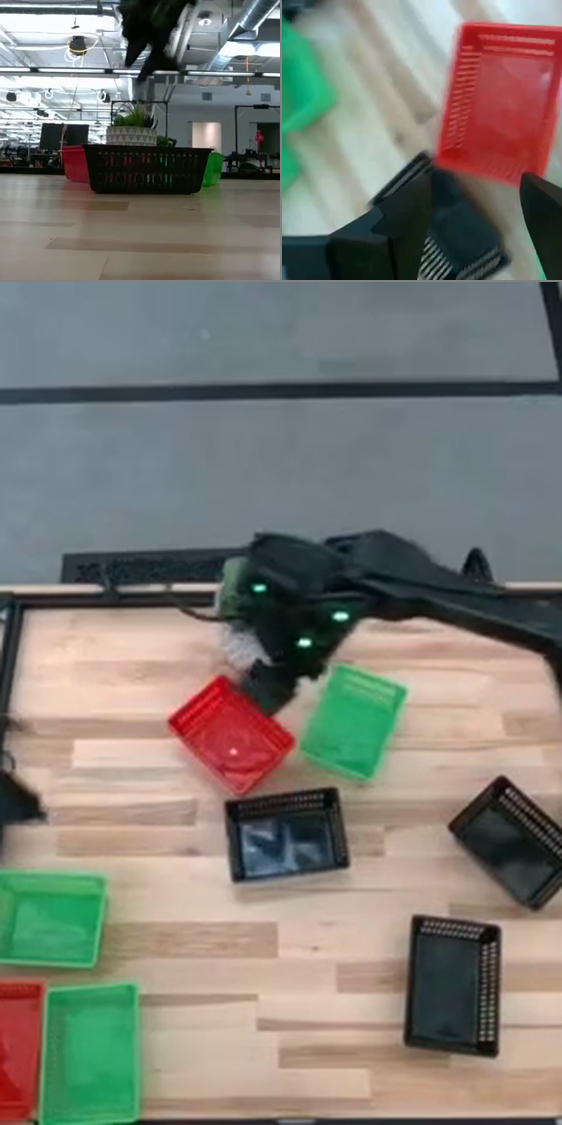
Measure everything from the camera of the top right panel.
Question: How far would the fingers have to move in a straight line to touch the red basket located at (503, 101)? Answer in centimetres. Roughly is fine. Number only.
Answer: 22

